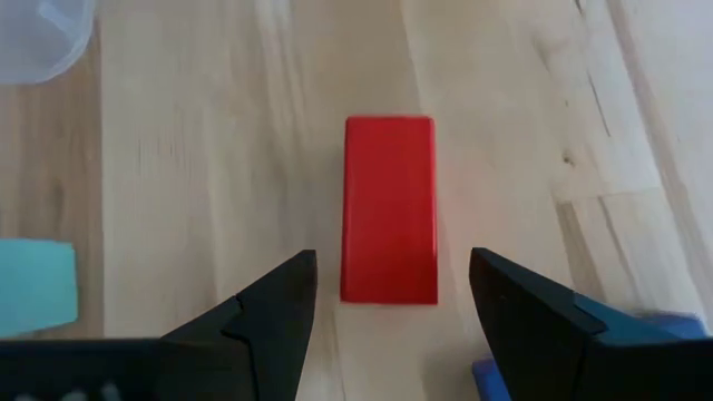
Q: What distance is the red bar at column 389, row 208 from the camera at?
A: 113 mm
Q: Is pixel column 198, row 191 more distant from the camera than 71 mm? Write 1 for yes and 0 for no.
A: 1
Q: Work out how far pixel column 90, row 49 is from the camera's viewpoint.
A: 159 mm
